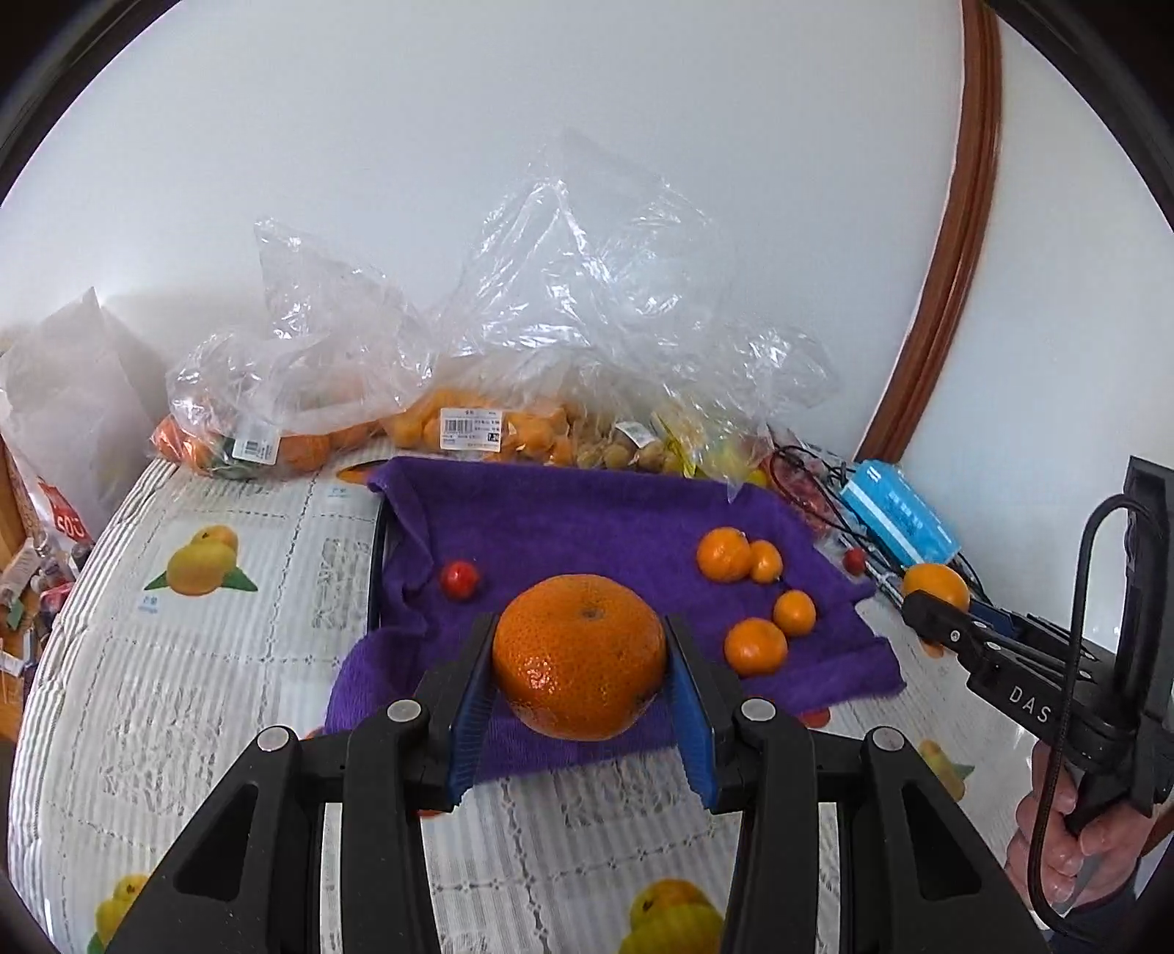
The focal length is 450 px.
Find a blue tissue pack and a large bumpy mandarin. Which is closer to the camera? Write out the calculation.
Blue tissue pack: at (899, 518), depth ≈ 41.0 cm
Large bumpy mandarin: at (578, 655), depth ≈ 9.3 cm
Depths: 9.3 < 41.0
Closer to the camera: large bumpy mandarin
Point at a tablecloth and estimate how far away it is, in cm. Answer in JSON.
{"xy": [221, 661], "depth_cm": 17.6}
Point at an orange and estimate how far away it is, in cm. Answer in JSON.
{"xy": [936, 585], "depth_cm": 16.8}
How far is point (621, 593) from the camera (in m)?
0.11
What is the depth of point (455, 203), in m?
0.35
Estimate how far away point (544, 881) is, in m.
0.14
